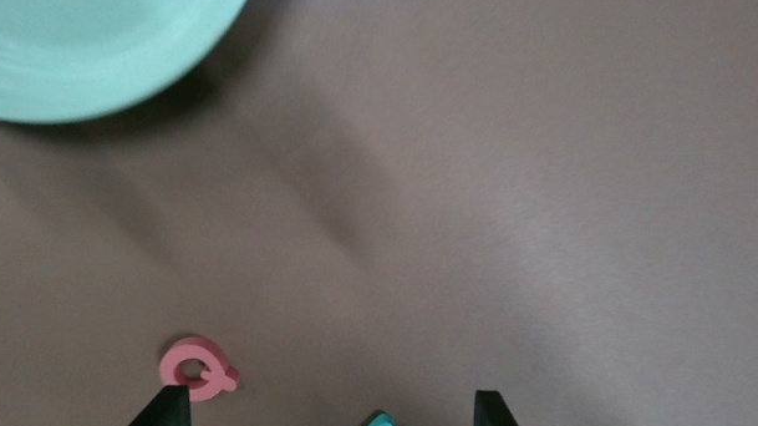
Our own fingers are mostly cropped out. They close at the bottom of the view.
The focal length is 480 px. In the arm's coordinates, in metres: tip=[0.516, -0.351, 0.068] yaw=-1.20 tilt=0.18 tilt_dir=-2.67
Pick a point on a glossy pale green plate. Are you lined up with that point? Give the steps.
Glossy pale green plate: pixel (79, 31)
Going straight down, the gripper lands at: (339, 316)
Gap right in the picture ≈ -0.100 m
Gap up in the picture ≈ 0.131 m
Picture right, in the arm's axes = (cos(yaw), sin(yaw)) = (cos(-1.20), sin(-1.20)) = (0.362, -0.932)
Picture up, in the arm's axes = (-sin(yaw), cos(yaw)) = (0.932, 0.362)
Move = gap right × picture right + gap up × picture up = -0.100 × (0.362, -0.932) + 0.131 × (0.932, 0.362) = (0.086, 0.141) m
New position = tip + move = (0.516, -0.351) + (0.086, 0.141) = (0.602, -0.210) m
Distance to move = √(0.086² + 0.141²) = 0.165 m
Lined up (within 0.02 m)? 0.165 ≥ 0.02, so no
